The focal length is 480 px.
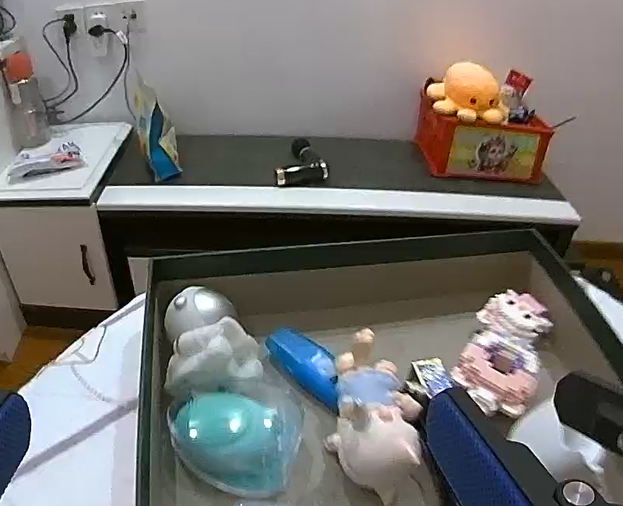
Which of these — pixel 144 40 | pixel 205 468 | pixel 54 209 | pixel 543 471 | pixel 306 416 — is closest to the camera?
pixel 543 471

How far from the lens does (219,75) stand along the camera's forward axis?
1189mm

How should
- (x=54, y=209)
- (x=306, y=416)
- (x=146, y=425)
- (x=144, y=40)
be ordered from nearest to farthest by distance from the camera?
1. (x=146, y=425)
2. (x=306, y=416)
3. (x=54, y=209)
4. (x=144, y=40)

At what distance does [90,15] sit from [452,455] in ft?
4.24

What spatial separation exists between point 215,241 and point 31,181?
0.47 m

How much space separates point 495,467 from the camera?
8.2cm

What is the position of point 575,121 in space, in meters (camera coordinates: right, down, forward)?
(0.862, -0.409, 1.334)

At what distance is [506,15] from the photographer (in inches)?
44.80

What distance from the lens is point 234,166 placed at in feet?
3.71

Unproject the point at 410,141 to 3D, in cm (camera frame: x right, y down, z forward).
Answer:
(29.1, -31.6, 133.7)

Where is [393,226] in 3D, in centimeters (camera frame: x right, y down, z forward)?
(18.4, -5.7, 106.1)

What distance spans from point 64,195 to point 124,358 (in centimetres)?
80.3

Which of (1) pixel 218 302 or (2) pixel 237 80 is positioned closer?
(1) pixel 218 302

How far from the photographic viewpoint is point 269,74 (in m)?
1.20

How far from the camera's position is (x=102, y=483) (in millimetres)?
215

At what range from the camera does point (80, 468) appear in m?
0.22

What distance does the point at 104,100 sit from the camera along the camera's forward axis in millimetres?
1187

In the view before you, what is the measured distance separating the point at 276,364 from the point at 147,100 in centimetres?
88.3

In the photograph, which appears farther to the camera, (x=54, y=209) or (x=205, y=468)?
(x=54, y=209)

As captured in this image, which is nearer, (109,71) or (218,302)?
(218,302)

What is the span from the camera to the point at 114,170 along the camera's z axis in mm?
1096

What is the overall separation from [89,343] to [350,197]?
82.4 cm

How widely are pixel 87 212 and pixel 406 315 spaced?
33.70 inches
